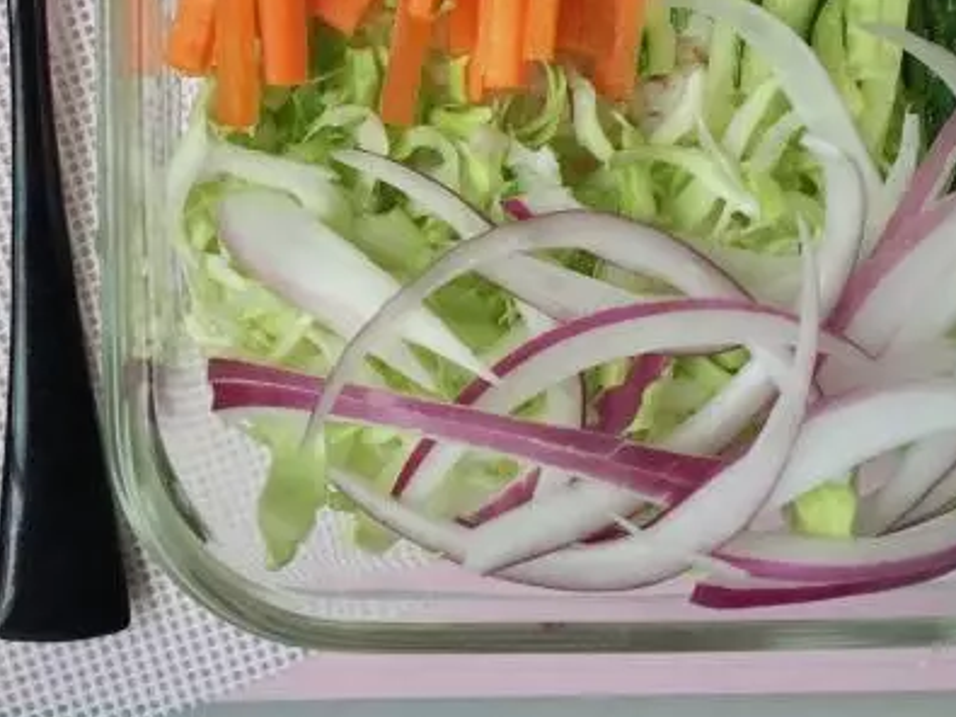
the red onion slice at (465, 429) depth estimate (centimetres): 40.7
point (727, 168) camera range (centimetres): 41.2
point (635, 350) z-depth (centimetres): 40.7
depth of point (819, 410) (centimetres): 40.8
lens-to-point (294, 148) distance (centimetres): 42.3
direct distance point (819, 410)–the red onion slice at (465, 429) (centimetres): 5.2
